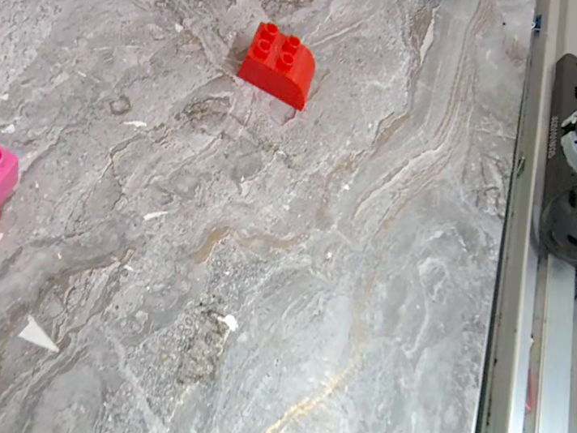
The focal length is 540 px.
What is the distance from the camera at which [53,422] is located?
21.7 centimetres

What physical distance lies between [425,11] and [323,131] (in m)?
0.169

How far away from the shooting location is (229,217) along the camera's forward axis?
29.7 centimetres

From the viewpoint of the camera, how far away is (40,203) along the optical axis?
253 millimetres

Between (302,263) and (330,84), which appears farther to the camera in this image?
(330,84)

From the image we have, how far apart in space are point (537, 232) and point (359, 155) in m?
0.135

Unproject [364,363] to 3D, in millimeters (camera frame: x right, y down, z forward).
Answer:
(37, 73, 295)

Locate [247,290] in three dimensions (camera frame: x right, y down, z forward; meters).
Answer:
(-0.023, 0.036, 0.283)

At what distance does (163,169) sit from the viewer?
29.2 cm

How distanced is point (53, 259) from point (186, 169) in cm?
8.8

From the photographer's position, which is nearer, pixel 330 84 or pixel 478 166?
pixel 330 84

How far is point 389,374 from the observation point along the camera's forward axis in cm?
29.9

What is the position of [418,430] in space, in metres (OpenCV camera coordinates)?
(0.064, 0.103, 0.292)

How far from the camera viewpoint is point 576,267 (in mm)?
397

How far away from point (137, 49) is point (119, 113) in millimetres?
46

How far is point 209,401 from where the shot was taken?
0.819 ft

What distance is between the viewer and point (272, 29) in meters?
0.341

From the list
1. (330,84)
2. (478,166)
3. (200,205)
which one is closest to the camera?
(200,205)

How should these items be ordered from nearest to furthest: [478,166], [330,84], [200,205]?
[200,205] → [330,84] → [478,166]

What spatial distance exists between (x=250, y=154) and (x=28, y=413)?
177 mm

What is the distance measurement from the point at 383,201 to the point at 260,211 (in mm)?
85

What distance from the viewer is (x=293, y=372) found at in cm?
27.5
